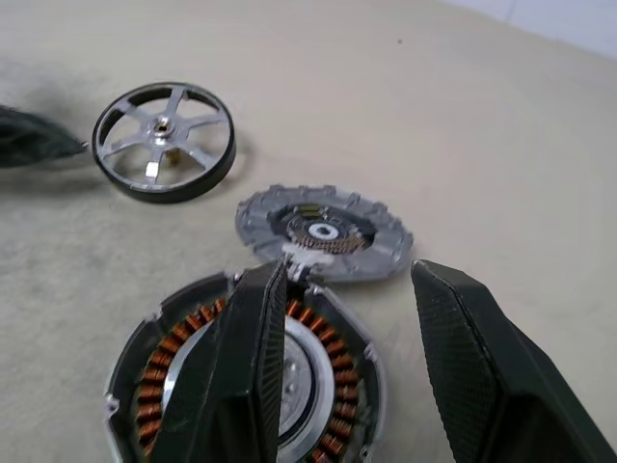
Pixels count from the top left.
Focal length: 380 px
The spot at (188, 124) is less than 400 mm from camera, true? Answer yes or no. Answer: yes
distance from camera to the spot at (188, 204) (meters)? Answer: It's about 0.227 m away.
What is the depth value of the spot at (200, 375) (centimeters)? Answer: The spot at (200, 375) sits about 6.0 cm away.
